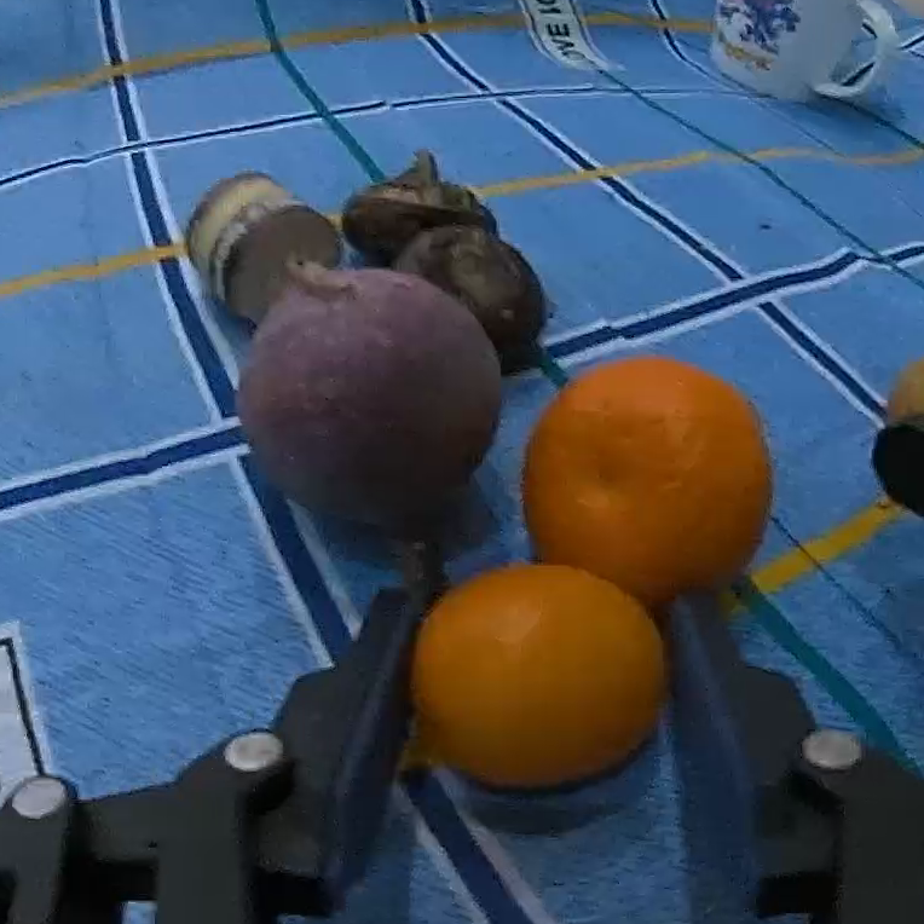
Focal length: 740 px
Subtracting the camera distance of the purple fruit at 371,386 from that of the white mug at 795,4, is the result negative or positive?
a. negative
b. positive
b
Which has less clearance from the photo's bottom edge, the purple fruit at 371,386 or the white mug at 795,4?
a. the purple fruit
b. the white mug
a
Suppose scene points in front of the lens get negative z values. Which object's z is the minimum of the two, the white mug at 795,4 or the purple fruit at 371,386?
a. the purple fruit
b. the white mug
b
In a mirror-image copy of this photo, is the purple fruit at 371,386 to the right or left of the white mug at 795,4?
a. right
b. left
a
